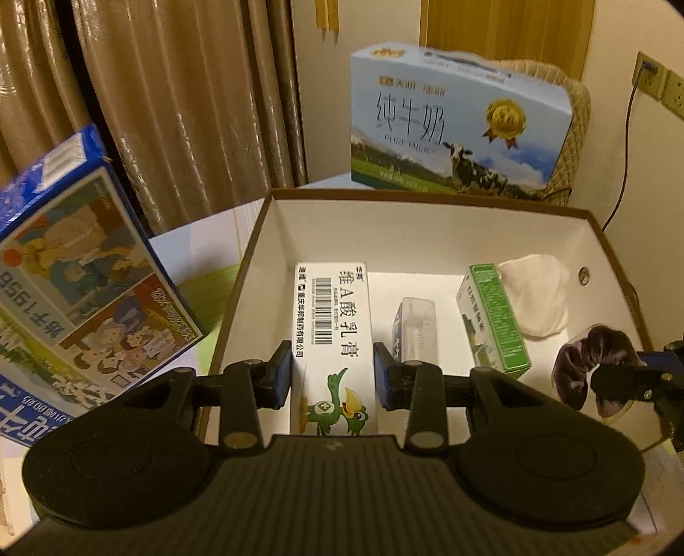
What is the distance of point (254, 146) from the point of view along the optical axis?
48.09 inches

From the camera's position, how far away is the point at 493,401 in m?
0.070

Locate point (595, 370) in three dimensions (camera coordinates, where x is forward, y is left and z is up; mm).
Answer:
(122, -142, -54)

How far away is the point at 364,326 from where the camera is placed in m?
0.149

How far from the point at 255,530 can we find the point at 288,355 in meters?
0.102

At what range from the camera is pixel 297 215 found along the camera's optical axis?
30.8 centimetres

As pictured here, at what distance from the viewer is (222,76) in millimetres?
1001

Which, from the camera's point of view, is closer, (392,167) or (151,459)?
(151,459)

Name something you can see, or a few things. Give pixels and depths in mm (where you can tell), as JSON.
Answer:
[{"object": "milk carton case", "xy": [458, 124], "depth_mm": 325}, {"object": "white ointment carton", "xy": [331, 338], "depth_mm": 146}, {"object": "clear plastic case", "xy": [417, 329]}, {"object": "blue printed box", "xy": [81, 291], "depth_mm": 182}, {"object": "open white storage box", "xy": [428, 201], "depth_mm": 281}, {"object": "dark purple scrunchie", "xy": [586, 368], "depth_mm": 129}]

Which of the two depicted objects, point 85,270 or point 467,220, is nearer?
point 85,270

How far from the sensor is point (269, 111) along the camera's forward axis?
1.107 metres

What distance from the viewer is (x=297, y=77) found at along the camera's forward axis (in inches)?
41.92

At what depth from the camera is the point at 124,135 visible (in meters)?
0.971

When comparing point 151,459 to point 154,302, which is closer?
point 151,459

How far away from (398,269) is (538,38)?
0.554 m

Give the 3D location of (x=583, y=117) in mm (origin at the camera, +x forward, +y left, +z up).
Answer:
(513, -594, 364)

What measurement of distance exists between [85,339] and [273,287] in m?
0.188

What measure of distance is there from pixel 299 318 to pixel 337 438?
0.305 feet
